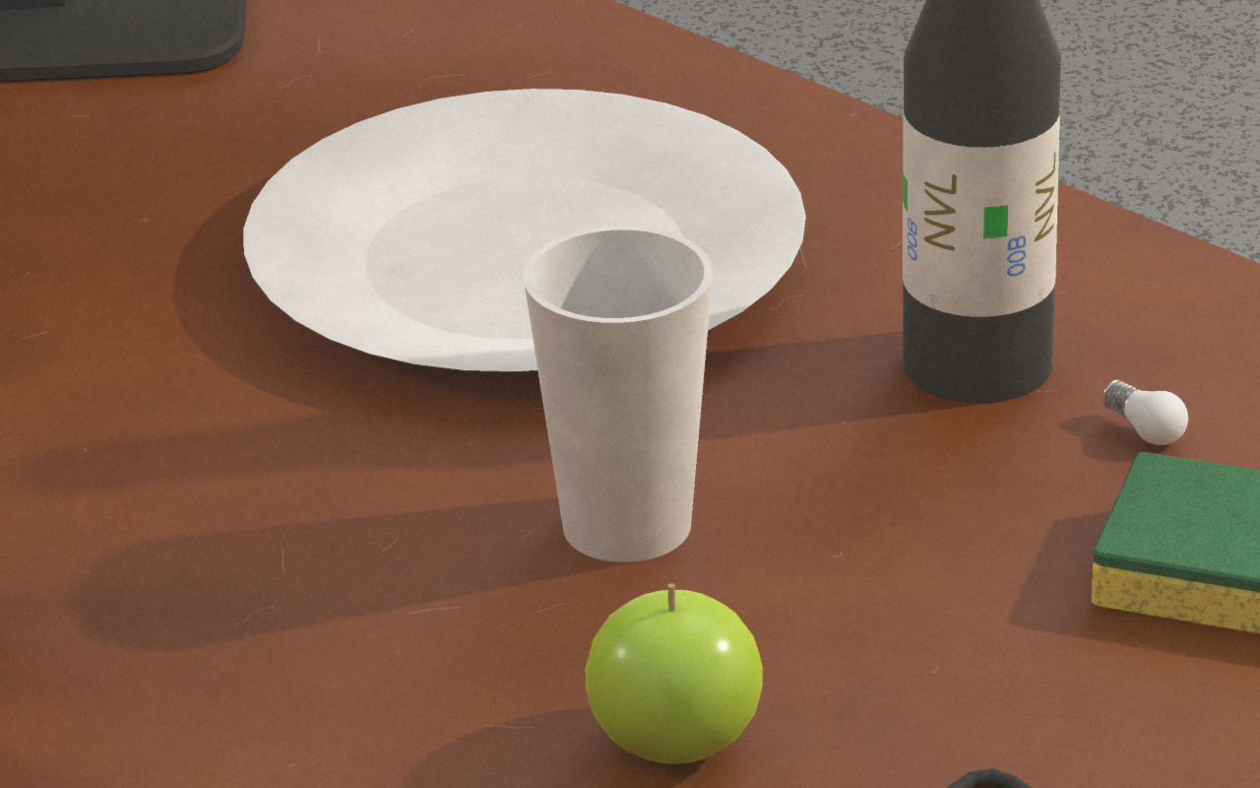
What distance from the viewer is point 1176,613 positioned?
1586 mm

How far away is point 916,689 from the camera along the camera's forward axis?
1560mm

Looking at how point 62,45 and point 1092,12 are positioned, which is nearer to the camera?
point 62,45

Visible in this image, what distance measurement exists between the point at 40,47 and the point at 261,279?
0.838 ft

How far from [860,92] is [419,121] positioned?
1.62 meters

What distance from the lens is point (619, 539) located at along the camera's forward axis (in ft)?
5.33

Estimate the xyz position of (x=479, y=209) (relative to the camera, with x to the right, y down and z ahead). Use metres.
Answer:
(-0.064, -0.078, 1.852)

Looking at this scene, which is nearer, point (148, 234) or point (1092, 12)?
point (148, 234)

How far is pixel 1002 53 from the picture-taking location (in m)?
1.64

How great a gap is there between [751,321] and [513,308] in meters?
0.10

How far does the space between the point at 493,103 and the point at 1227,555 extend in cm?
46.1

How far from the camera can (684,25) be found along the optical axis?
358.6cm

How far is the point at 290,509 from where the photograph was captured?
1669 millimetres

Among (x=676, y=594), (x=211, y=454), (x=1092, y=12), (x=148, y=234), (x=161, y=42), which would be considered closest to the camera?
(x=676, y=594)

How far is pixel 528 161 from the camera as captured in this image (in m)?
1.88

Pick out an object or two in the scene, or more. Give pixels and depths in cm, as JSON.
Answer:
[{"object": "bulb", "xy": [1149, 412], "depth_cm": 167.8}, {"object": "plate", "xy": [485, 194], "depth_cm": 186.3}]

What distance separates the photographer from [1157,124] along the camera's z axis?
11.220 feet

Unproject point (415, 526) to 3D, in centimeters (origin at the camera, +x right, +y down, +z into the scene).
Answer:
(-8.1, 5.0, 165.7)
